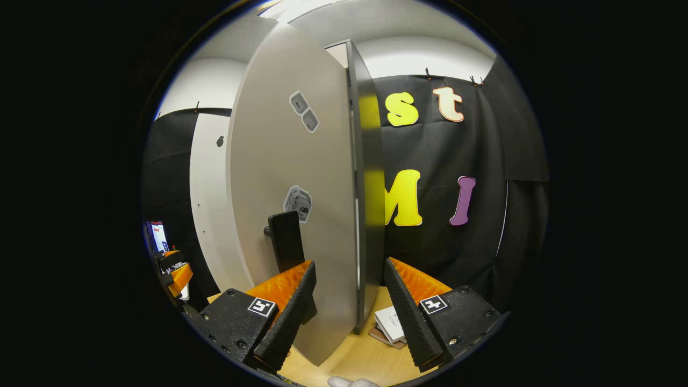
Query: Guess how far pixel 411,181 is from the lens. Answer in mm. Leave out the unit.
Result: 772
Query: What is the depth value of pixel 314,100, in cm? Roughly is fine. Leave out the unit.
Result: 19
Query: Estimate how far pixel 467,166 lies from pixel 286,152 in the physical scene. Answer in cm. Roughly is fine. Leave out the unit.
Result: 89
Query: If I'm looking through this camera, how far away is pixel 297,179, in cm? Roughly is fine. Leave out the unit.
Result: 18
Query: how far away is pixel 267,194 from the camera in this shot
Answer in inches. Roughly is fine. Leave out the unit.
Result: 6
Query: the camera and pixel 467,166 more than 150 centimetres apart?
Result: no
